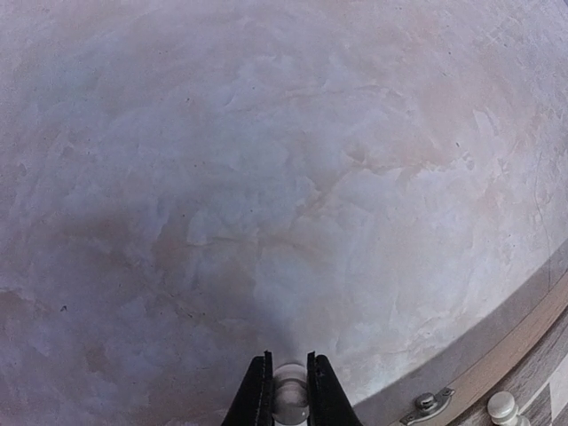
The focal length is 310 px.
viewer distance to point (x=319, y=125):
124 mm
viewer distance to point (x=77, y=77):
109 mm
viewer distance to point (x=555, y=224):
146 mm
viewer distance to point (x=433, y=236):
125 mm
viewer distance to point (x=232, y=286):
106 mm
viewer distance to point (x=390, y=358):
111 mm
